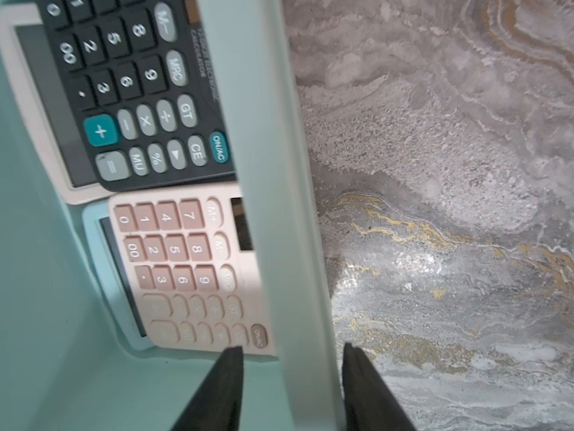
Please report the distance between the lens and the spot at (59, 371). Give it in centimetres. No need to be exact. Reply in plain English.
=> The spot at (59, 371) sits about 20 centimetres away.
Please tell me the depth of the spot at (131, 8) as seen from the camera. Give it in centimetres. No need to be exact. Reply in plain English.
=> About 15 centimetres from the camera.
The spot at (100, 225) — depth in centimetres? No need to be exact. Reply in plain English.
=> The spot at (100, 225) sits about 21 centimetres away.
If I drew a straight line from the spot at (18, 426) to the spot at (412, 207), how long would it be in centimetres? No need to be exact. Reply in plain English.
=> 27 centimetres or so.
